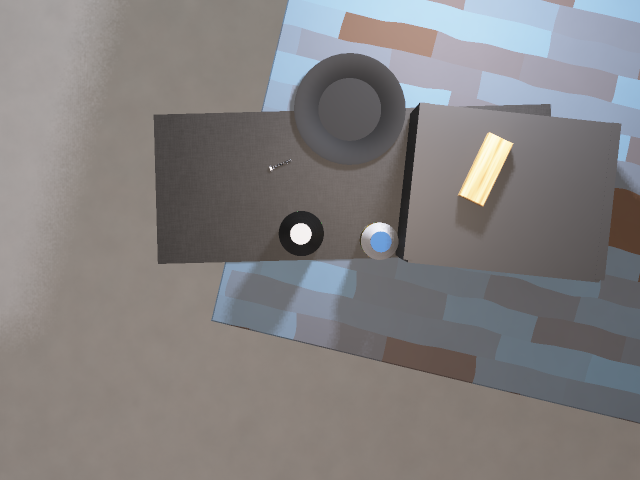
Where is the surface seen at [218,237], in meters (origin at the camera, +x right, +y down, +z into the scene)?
(-0.155, -0.004, 2.430)

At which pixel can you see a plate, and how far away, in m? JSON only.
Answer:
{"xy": [349, 108], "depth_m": 2.423}

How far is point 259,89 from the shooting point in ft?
11.02

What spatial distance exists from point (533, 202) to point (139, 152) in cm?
135.9

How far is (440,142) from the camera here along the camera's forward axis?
86.17 inches

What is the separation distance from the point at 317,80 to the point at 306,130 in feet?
0.25

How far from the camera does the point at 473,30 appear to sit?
242.8 cm

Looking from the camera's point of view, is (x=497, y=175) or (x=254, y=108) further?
(x=254, y=108)

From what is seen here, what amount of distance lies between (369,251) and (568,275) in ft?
0.98

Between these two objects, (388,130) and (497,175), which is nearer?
(497,175)

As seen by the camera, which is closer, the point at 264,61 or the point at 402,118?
the point at 402,118

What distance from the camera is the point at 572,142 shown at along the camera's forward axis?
2.19m

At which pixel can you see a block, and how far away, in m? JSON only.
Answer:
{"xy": [485, 169], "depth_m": 2.159}

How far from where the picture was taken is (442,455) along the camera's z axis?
337.2 cm

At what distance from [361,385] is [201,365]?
0.34 metres

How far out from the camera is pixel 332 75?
95.18 inches

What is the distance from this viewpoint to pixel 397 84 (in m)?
2.41

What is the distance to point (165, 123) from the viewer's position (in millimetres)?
2427

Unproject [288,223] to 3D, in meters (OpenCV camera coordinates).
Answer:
(-0.045, -0.024, 2.293)
